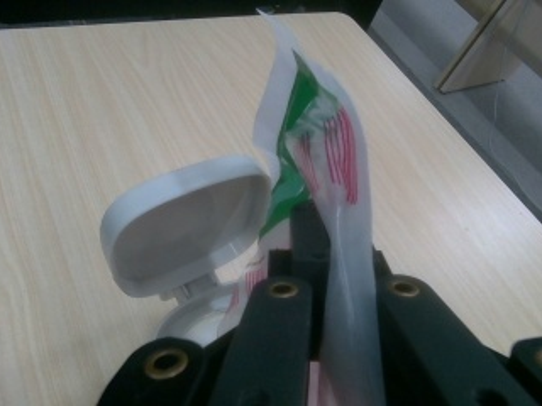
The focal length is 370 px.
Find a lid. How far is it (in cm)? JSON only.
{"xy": [182, 224], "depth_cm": 14.8}
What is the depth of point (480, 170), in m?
0.48
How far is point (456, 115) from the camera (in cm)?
163.1
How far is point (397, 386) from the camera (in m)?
0.06
